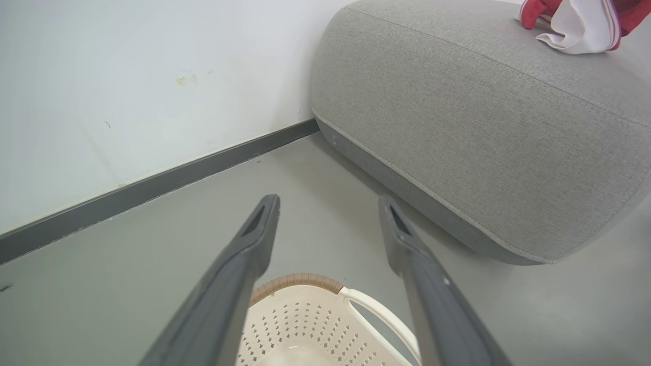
Camera distance of point column 365, row 288?
Its depth is about 43.0 centimetres.
Camera distance of point column 312, row 271?
Its depth is about 43.8 centimetres.
Camera distance of point column 147, row 161?
Its depth is about 44.0 centimetres.
Camera distance of point column 70, row 56?
Its depth is about 28.9 centimetres.
